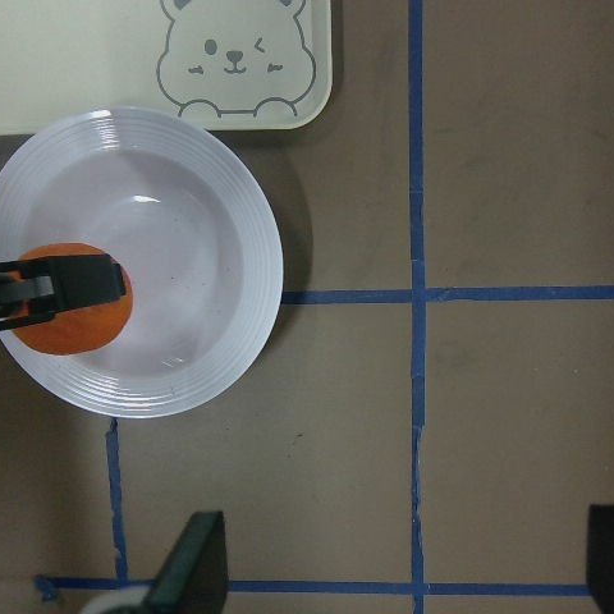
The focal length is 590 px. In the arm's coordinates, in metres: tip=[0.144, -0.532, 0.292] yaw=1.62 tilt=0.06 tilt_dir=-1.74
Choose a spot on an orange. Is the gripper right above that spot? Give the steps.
Orange: at (76, 331)
Spot straight below the gripper: (400, 352)
Gap right in the picture ≈ -0.198 m
Gap up in the picture ≈ 0.030 m
Picture right, in the arm's axes = (cos(yaw), sin(yaw)) = (cos(1.62), sin(1.62)) = (-0.049, 0.999)
Picture up, in the arm's axes = (-sin(yaw), cos(yaw)) = (-0.999, -0.049)
Move = gap right × picture right + gap up × picture up = -0.198 × (-0.049, 0.999) + 0.030 × (-0.999, -0.049) = (-0.020, -0.199) m
New position = tip + move = (0.144, -0.532) + (-0.020, -0.199) = (0.124, -0.731) m
Length of the move = √((-0.020)² + (-0.199)²) = 0.200 m
Lined up (within 0.02 m)? 0.200 ≥ 0.02, so no
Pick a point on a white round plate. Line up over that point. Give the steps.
White round plate: at (138, 184)
Spot straight below the gripper: (400, 352)
Gap right in the picture ≈ -0.189 m
Gap up in the picture ≈ 0.128 m
Picture right, in the arm's axes = (cos(yaw), sin(yaw)) = (cos(1.62), sin(1.62)) = (-0.049, 0.999)
Picture up, in the arm's axes = (-sin(yaw), cos(yaw)) = (-0.999, -0.049)
Move = gap right × picture right + gap up × picture up = -0.189 × (-0.049, 0.999) + 0.128 × (-0.999, -0.049) = (-0.119, -0.195) m
New position = tip + move = (0.144, -0.532) + (-0.119, -0.195) = (0.025, -0.727) m
Length of the move = √((-0.119)² + (-0.195)²) = 0.228 m
Lined up to begin with (within 0.02 m)? 0.228 ≥ 0.02, so no
